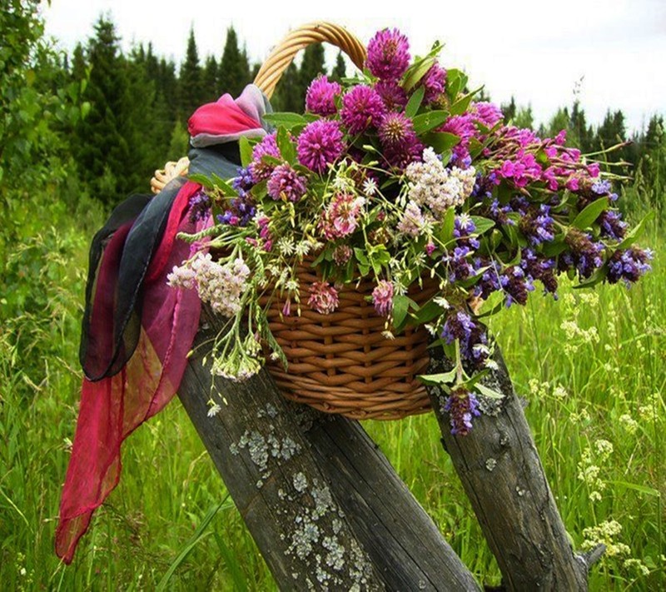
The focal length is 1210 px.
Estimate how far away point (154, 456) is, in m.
1.825
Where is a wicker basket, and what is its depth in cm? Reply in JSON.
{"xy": [354, 329], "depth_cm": 112.0}
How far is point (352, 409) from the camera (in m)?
1.162
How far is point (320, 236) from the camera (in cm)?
108.6
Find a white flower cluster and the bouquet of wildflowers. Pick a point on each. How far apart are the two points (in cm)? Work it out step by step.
White flower cluster: pixel (214, 281), depth: about 105.1 cm
Bouquet of wildflowers: pixel (402, 216), depth: about 107.2 cm
Gap in the image plane: about 17.4 cm
Depth gap = 107.2 - 105.1 = 2.1 cm
Total distance = sqrt(gap in the image plane^2 + depth gap^2) = sqrt(17.4^2 + 2.1^2) = 17.5 cm
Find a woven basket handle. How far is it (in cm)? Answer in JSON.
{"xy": [277, 70], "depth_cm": 136.0}
